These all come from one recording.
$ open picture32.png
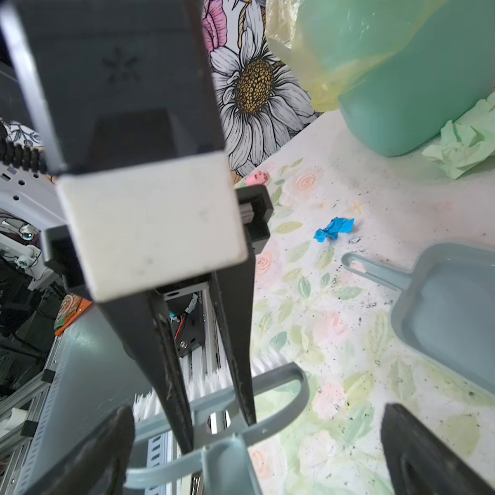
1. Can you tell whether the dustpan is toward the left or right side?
right
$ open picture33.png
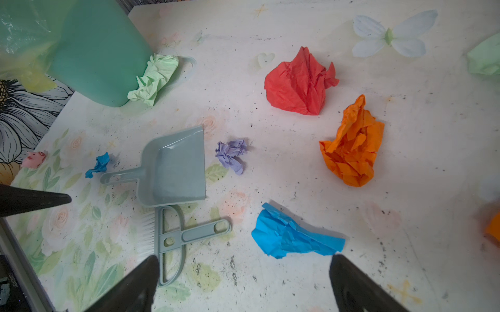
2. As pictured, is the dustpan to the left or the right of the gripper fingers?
left
